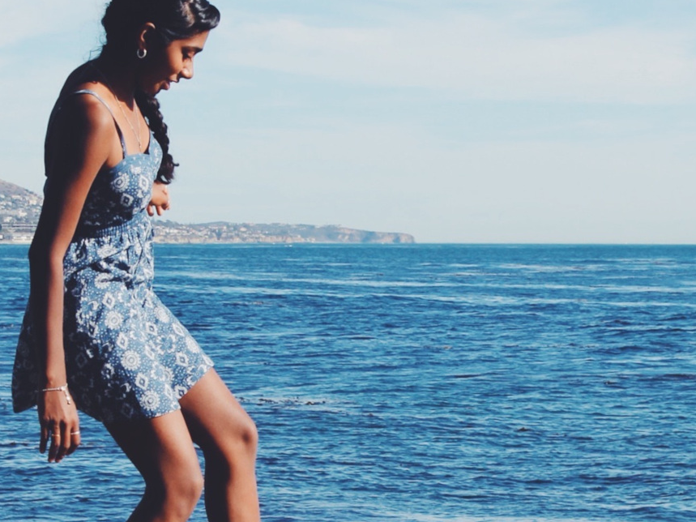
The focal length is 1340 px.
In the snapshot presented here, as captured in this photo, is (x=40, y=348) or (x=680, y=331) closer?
(x=40, y=348)

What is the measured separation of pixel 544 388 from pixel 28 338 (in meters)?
18.1

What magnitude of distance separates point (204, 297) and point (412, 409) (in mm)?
37244

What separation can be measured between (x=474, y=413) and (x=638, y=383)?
5.23 meters

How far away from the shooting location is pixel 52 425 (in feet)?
11.9

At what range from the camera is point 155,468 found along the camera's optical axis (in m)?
3.81

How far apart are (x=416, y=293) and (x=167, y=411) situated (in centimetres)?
5614

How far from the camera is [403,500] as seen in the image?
11504 mm

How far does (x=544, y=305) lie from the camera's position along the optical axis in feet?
160

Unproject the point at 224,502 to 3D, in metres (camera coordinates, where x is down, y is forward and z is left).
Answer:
(0.72, 3.99, 0.37)

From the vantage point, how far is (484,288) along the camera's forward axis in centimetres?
6584

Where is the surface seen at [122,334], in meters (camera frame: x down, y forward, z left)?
(0.21, 3.78, 0.63)

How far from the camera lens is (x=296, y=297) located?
177 feet

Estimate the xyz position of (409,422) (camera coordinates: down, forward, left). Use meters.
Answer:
(2.04, 16.76, -0.78)

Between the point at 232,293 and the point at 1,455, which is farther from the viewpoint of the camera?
the point at 232,293

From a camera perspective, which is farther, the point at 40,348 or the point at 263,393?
the point at 263,393

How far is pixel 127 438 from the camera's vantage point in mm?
3850

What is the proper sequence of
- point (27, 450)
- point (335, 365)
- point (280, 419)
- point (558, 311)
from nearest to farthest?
point (27, 450)
point (280, 419)
point (335, 365)
point (558, 311)

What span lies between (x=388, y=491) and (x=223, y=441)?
8124 millimetres

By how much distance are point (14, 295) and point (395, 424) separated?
42.2 m

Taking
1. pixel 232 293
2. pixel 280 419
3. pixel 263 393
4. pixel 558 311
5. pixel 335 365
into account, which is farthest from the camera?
pixel 232 293

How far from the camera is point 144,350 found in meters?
3.80

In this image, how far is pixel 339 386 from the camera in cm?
2135
